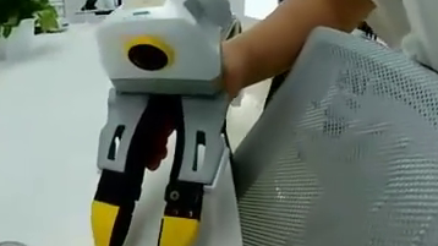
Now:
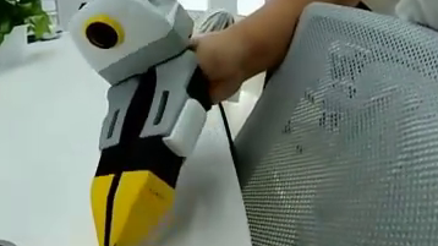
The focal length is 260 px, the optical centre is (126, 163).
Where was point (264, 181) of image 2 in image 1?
[260, 194]
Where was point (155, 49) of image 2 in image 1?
moved
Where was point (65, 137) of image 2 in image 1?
[72, 139]
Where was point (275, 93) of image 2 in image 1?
[277, 113]
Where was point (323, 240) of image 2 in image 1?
out of view
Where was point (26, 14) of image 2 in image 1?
[35, 8]
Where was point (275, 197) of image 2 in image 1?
[269, 212]
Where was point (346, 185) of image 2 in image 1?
[335, 208]
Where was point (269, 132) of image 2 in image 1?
[268, 148]
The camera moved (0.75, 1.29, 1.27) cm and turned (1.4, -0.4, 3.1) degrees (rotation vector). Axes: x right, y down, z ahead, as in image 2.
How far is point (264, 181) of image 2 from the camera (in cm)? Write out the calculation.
Same point in image 1: (260, 194)
Lens distortion: too large to triangulate
Depth by eye ≈ 20.6 cm
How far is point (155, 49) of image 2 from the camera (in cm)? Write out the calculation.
Same point in image 1: it moved, so can't triangulate
Depth by eye ≈ 16.3 cm
